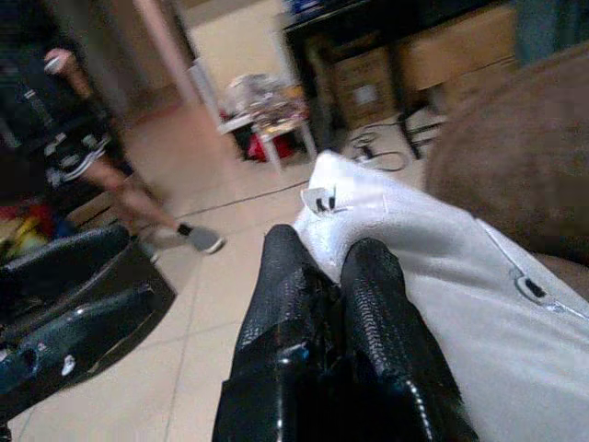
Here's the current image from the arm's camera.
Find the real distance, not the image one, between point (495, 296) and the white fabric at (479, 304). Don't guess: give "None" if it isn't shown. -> It comes to 0.6 cm.
